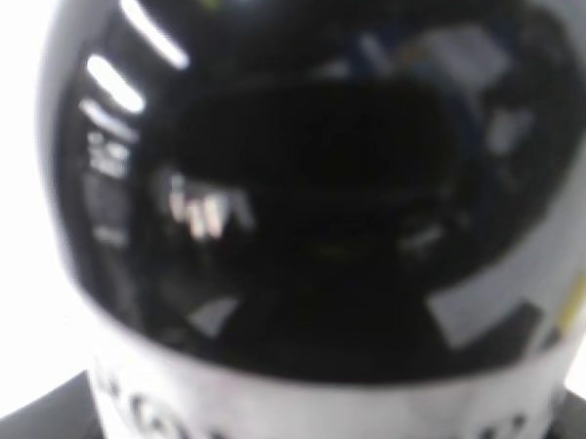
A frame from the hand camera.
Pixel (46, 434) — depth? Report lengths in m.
About 0.067 metres.
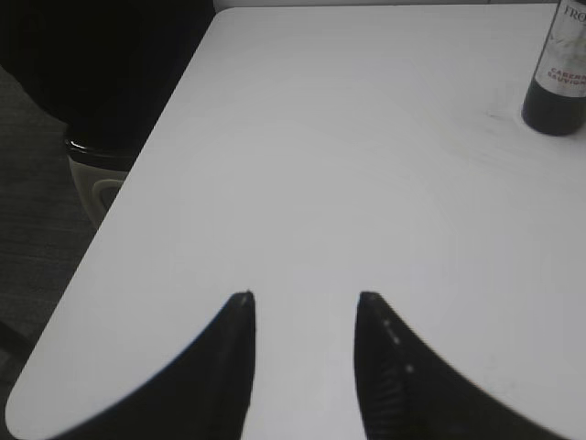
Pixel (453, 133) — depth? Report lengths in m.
About 0.452 metres.
